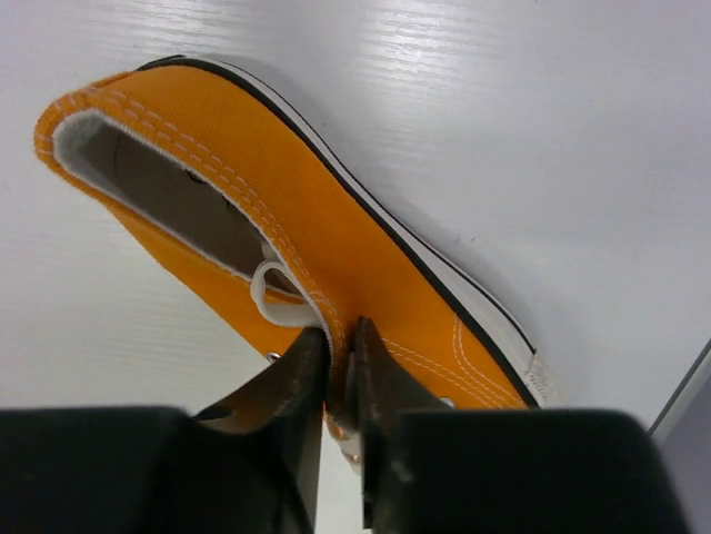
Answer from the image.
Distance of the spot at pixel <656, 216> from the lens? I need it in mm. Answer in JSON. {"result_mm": 182}
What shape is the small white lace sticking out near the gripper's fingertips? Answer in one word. Loop
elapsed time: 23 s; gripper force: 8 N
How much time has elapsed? 23 seconds
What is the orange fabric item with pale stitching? A canvas sneaker
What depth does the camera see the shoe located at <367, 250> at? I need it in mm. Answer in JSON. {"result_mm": 140}
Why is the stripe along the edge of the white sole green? The stripe along the edge of the white sole is black, not green.
